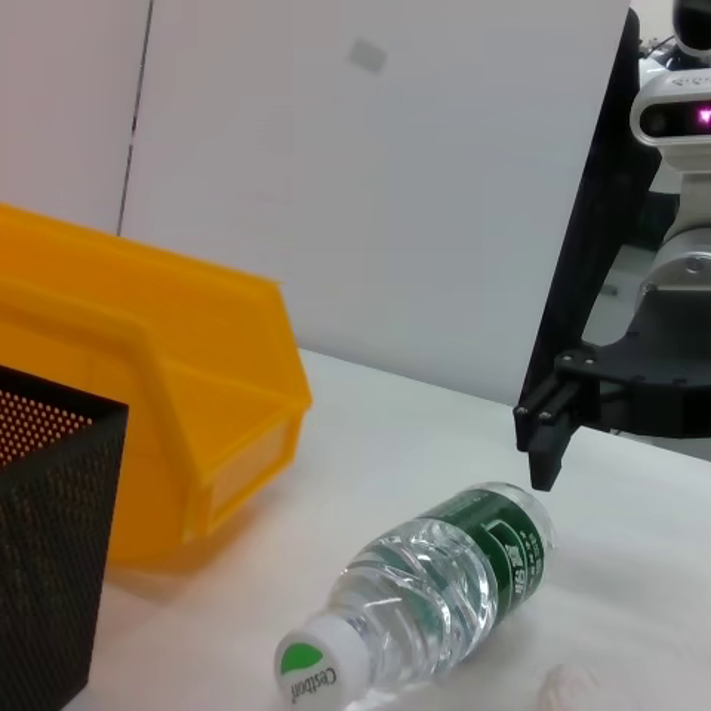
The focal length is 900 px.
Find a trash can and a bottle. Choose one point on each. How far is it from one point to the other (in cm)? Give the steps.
Trash can: pixel (40, 541), depth ≈ 27.1 cm
Bottle: pixel (433, 594), depth ≈ 35.5 cm
Difference in the image plane ≈ 12.8 cm
Depth difference = 35.5 − 27.1 = 8.4 cm
Total distance = √(difference in the image plane² + depth difference²) = √(12.8² + 8.4²) = 15.3 cm
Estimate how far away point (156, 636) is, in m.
0.370
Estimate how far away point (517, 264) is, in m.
0.785
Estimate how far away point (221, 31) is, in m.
0.784
